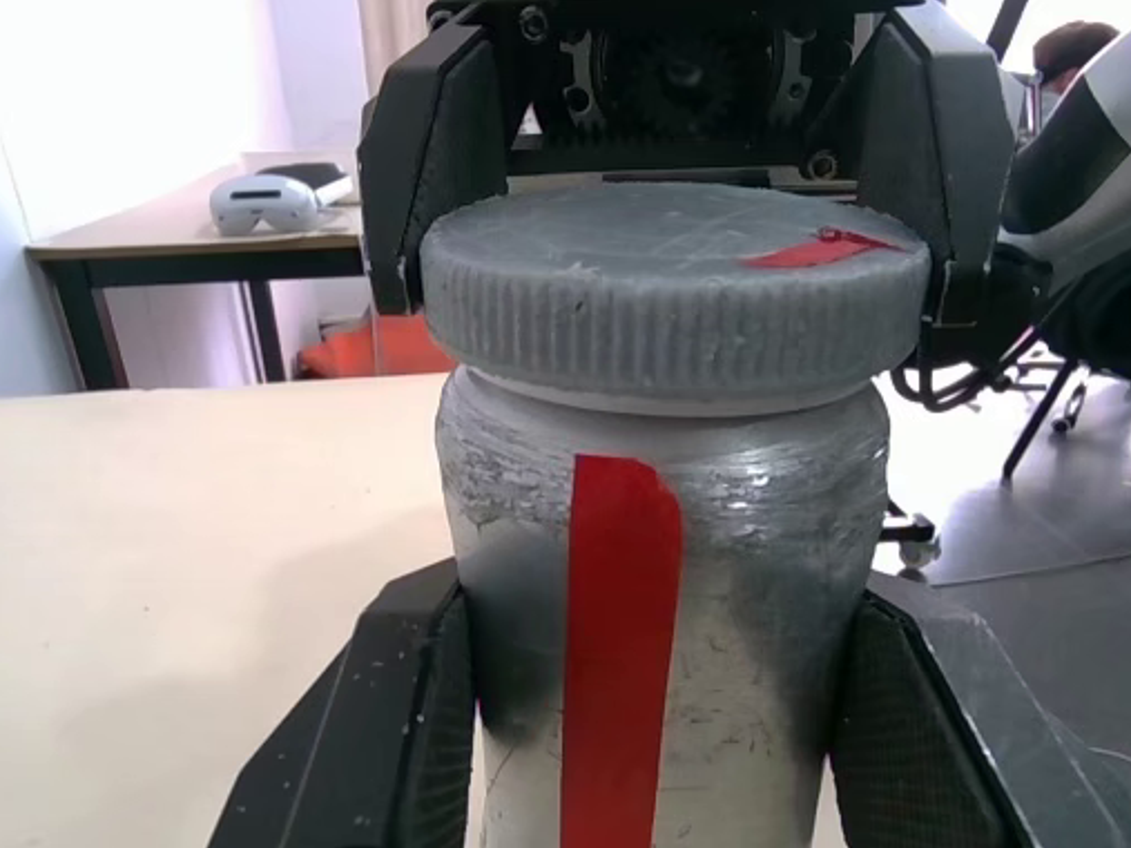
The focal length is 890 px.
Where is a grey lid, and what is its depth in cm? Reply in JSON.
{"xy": [596, 295], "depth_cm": 6.5}
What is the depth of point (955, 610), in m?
0.080
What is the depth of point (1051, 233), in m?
0.314
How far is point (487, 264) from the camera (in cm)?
7.0
